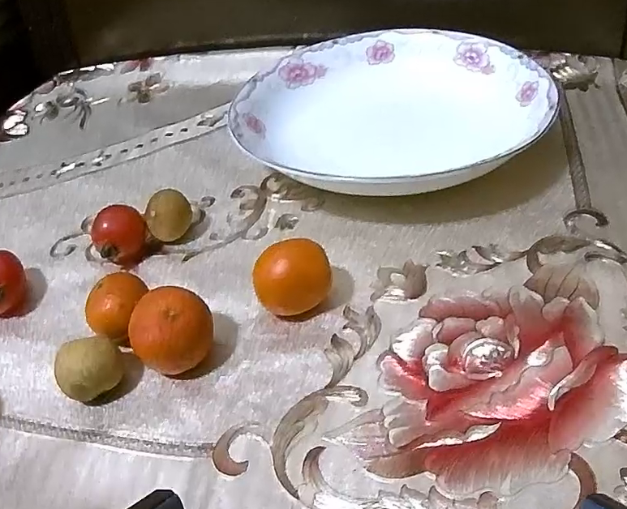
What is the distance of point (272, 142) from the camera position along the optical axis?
13.08 inches

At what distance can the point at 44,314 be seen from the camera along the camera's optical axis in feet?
0.91

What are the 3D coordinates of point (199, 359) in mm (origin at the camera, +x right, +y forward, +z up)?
(-45, 232, -40)

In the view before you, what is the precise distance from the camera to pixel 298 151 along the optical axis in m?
0.33

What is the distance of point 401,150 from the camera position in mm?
326

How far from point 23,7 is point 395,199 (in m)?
0.40

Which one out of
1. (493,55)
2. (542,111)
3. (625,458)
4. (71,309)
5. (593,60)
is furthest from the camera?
(593,60)

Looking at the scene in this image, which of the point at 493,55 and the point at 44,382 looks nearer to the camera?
the point at 44,382

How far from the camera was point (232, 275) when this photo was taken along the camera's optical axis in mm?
277

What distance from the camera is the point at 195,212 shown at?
0.32 m

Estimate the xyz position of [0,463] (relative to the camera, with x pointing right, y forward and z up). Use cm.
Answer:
(-13.3, 21.5, -8.0)

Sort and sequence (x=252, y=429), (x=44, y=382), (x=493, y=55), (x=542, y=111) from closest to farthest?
(x=252, y=429) → (x=44, y=382) → (x=542, y=111) → (x=493, y=55)

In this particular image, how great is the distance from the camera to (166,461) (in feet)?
0.68

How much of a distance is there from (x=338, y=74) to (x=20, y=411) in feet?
0.91

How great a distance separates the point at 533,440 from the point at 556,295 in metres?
0.07

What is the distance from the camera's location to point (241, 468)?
0.20 meters

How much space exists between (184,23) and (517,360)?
1.247ft

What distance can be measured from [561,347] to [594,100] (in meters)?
0.22

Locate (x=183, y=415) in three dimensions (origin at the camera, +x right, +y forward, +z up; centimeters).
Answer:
(-5.1, 22.2, -6.0)

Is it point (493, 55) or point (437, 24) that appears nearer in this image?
point (493, 55)

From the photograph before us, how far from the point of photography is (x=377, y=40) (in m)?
0.39

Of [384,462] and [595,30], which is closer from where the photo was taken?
[384,462]
